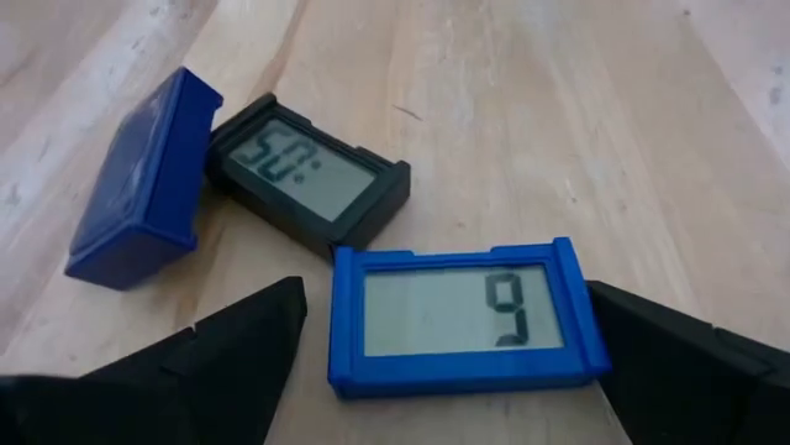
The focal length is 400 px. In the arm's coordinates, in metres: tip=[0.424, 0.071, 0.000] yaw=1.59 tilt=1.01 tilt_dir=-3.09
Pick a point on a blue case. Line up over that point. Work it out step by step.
Blue case: pixel (136, 179)
Going straight down, the gripper lands at: (435, 289)
Error right in the picture ≈ -0.078 m
Error up in the picture ≈ 0.020 m
Picture right, in the arm's axes = (cos(yaw), sin(yaw)) = (cos(1.59), sin(1.59)) = (-0.019, 1.000)
Picture up, in the arm's axes = (-sin(yaw), cos(yaw)) = (-1.000, -0.019)
Move = error right · picture right + error up · picture up = -0.078 · (-0.019, 1.000) + 0.020 · (-1.000, -0.019) = (-0.019, -0.078) m
New position = tip + move = (0.424, 0.071) + (-0.019, -0.078) = (0.405, -0.007) m
Length of the move = √((-0.019)² + (-0.078)²) = 0.080 m
Lined up before moving (within 0.02 m)? 0.080 ≥ 0.02, so no
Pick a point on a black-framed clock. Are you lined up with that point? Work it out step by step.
Black-framed clock: pixel (309, 176)
Going straight down, the gripper lands at: (435, 289)
Error right in the picture ≈ -0.037 m
Error up in the picture ≈ 0.037 m
Picture right, in the arm's axes = (cos(yaw), sin(yaw)) = (cos(1.59), sin(1.59)) = (-0.019, 1.000)
Picture up, in the arm's axes = (-sin(yaw), cos(yaw)) = (-1.000, -0.019)
Move = error right · picture right + error up · picture up = -0.037 · (-0.019, 1.000) + 0.037 · (-1.000, -0.019) = (-0.036, -0.038) m
New position = tip + move = (0.424, 0.071) + (-0.036, -0.038) = (0.388, 0.033) m
Length of the move = √((-0.036)² + (-0.038)²) = 0.052 m
Lined up (within 0.02 m)? 0.052 ≥ 0.02, so no
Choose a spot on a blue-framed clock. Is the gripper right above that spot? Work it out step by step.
Blue-framed clock: pixel (463, 313)
Going straight down, the gripper lands at: (435, 289)
Error right in the picture ≈ 0.006 m
Error up in the picture ≈ -0.009 m
Picture right, in the arm's axes = (cos(yaw), sin(yaw)) = (cos(1.59), sin(1.59)) = (-0.019, 1.000)
Picture up, in the arm's axes = (-sin(yaw), cos(yaw)) = (-1.000, -0.019)
Move = error right · picture right + error up · picture up = 0.006 · (-0.019, 1.000) + (-0.009) · (-1.000, -0.019) = (0.009, 0.006) m
New position = tip + move = (0.424, 0.071) + (0.009, 0.006) = (0.433, 0.077) m
Length of the move = √(0.009² + 0.006²) = 0.011 m
Lined up (within 0.02 m)? 0.011 < 0.02, so yes
